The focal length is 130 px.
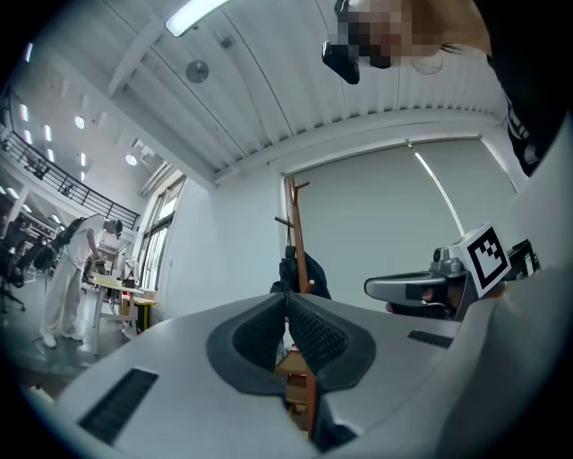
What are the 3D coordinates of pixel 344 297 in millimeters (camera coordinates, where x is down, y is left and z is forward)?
(606, -510, 1064)

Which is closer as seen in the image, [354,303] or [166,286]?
[354,303]

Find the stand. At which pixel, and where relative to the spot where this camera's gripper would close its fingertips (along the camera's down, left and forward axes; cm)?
(295, 234), offset (-3.0, -3.0, 43.3)

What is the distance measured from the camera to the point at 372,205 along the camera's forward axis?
1.25 metres

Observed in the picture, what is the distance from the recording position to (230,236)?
4.830 ft

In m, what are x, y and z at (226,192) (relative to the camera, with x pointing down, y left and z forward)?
(-0.515, 0.843, 1.789)

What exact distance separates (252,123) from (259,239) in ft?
4.47

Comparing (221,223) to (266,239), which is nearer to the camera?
(266,239)

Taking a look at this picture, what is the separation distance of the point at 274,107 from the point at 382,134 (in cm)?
137.1

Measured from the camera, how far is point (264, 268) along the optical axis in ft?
3.87

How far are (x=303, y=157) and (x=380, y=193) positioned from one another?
1011 mm

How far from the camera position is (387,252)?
1.06 metres

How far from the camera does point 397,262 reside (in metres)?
1.00

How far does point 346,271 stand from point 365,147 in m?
1.53

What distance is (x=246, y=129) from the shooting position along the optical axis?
1395 mm

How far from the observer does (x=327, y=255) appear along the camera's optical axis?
1.25 meters

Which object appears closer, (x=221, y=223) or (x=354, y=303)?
(x=354, y=303)

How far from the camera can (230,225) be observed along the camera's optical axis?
152.9cm
